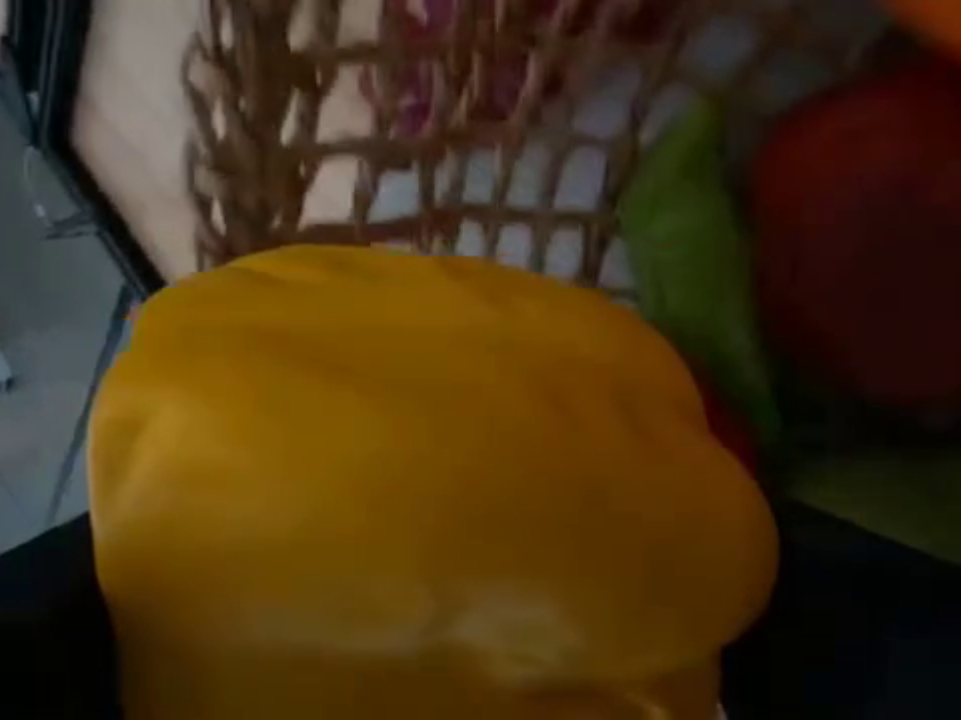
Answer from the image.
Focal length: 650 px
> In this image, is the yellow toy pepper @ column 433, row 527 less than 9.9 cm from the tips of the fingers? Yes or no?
yes
